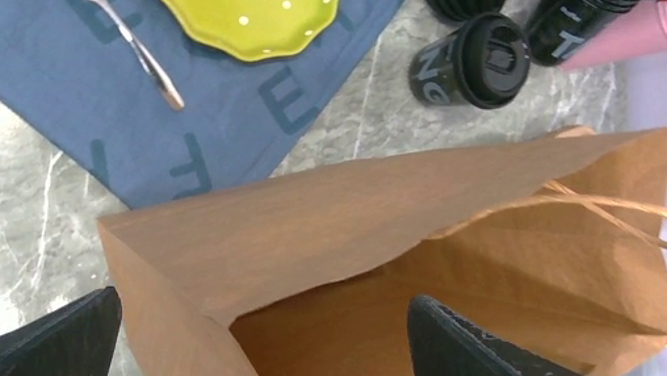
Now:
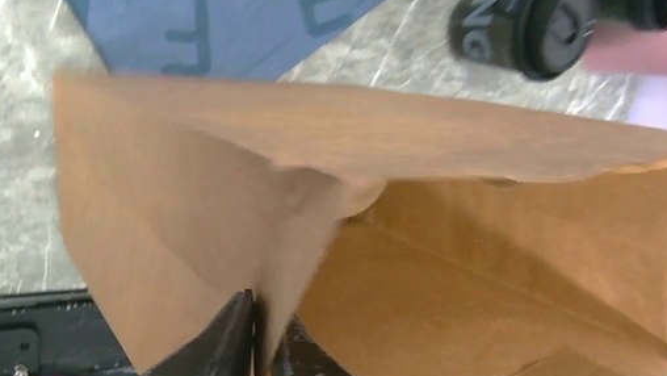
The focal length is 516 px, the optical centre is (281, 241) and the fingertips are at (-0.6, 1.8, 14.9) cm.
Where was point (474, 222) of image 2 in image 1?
[459, 251]
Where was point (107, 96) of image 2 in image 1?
[124, 243]
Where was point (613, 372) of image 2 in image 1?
[569, 357]
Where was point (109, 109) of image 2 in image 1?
[132, 254]
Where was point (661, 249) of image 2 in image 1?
[590, 234]
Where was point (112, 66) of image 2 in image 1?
[134, 208]
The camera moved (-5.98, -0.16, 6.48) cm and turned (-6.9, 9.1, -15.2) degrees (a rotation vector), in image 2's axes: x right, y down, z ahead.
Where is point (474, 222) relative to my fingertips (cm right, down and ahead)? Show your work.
Match in image 1: (459, 251)
Lens distortion: small
Corrected for the turn = (459, 251) rotated by (6.9, -9.1, 15.2) degrees = (372, 224)
Disparity in x = 372 - 474 = -102 px
Pixels from centre = 372 - 281 = 91 px
Depth = (focal length · move right - pixels from centre · move ahead) / disparity = (516 · (-5.98) - 91 · 6.48) / (-102) = (-3085.68 - 589.68) / (-102) = -3675.36 / (-102) = 36.0 cm
Right of the camera = (x - centre x) · depth / focal length = (474 - 281) · 36.0 / 516 = 13.5 cm
Down from the camera = (y - centre y) · depth / focal length = (222 - 241) · 36.0 / 516 = -1.3 cm
From the fingertips = (right, down, depth) - fingertips = (13.5, -1.3, 36.0) - (-0.6, 1.8, 14.9) = (14.1, -3.1, 21.1) cm
Between the fingers? no
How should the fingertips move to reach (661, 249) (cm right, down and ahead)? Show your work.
Match in image 1: (590, 234)
Lens distortion: small
Corrected for the turn = (590, 234) rotated by (6.9, -9.1, 15.2) degrees = (488, 240)
Disparity in x = 488 - 661 = -173 px
Pixels from centre = 488 - 281 = 207 px
Depth = (focal length · move right - pixels from centre · move ahead) / disparity = (516 · (-5.98) - 207 · 6.48) / (-173) = (-3085.68 - 1341.36) / (-173) = -4427.04 / (-173) = 25.6 cm
Right of the camera ≈ 19.1 cm
Down from the camera ≈ 0.4 cm
From the fingertips = (right, down, depth) - fingertips = (19.1, 0.4, 25.6) - (-0.6, 1.8, 14.9) = (19.7, -1.4, 10.7) cm
Between the fingers? no
